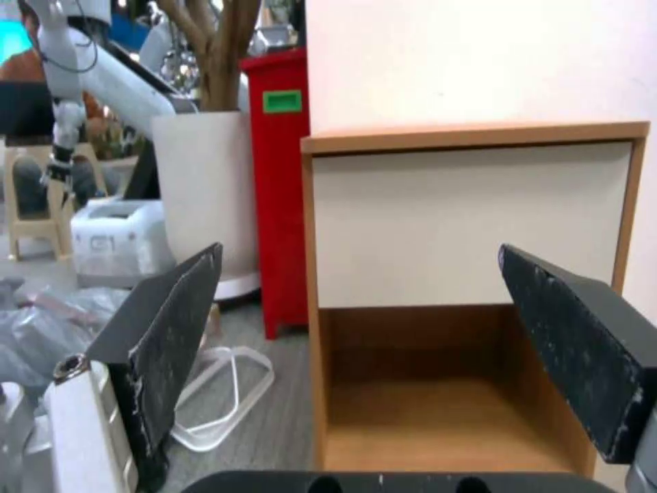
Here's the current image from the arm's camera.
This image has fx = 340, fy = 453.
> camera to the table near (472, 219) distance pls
39.5 cm, roughly.
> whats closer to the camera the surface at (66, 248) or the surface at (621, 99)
The surface at (621, 99), it seems.
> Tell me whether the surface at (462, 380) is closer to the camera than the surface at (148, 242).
yes
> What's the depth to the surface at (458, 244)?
Depth: 40.3 cm.
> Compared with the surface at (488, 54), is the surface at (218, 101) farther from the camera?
yes
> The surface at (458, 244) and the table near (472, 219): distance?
The distance is about 2.8 cm.
